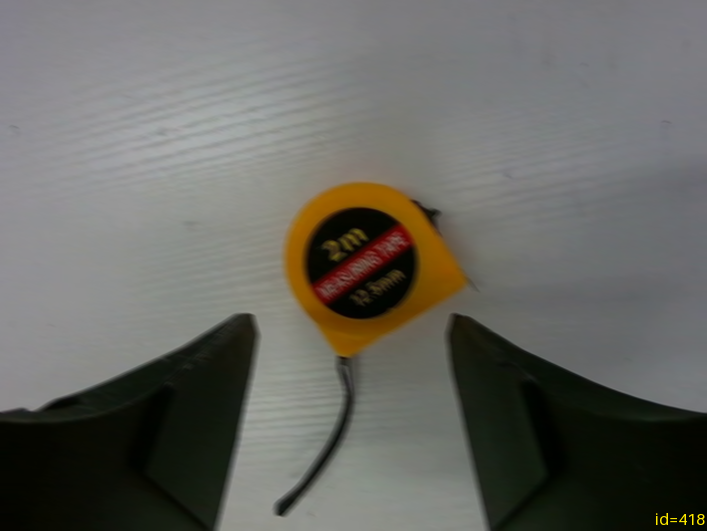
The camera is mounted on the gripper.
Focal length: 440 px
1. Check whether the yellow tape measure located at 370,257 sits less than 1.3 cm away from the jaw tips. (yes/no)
No.
